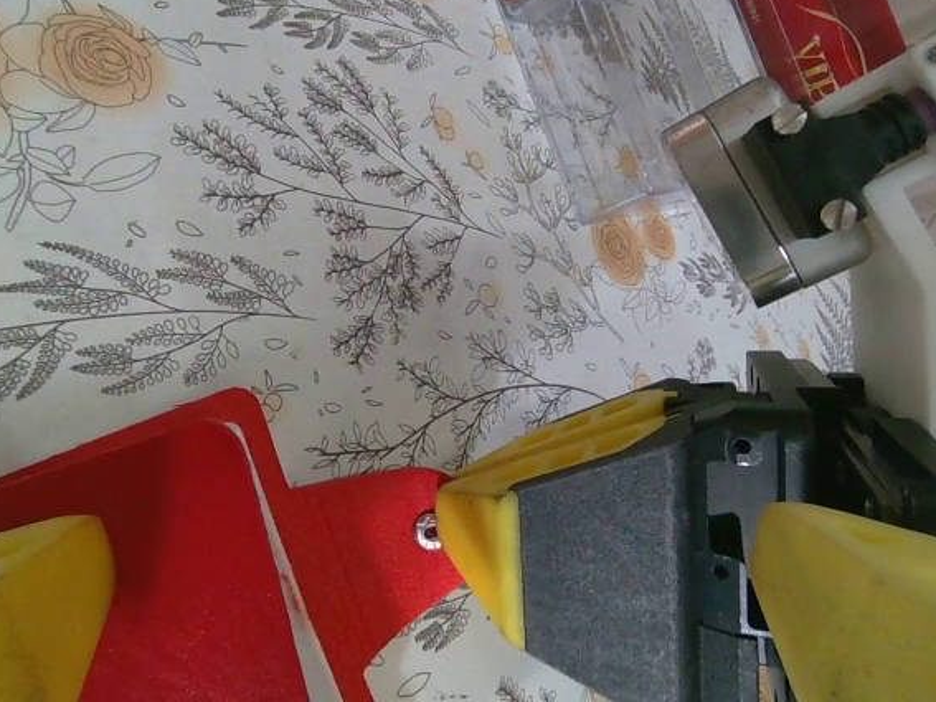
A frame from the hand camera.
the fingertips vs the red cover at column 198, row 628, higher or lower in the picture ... higher
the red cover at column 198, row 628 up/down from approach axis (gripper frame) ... 0.047 metres down
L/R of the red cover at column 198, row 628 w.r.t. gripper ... left
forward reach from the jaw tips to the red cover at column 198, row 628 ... 0.021 metres
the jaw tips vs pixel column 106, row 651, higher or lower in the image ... higher
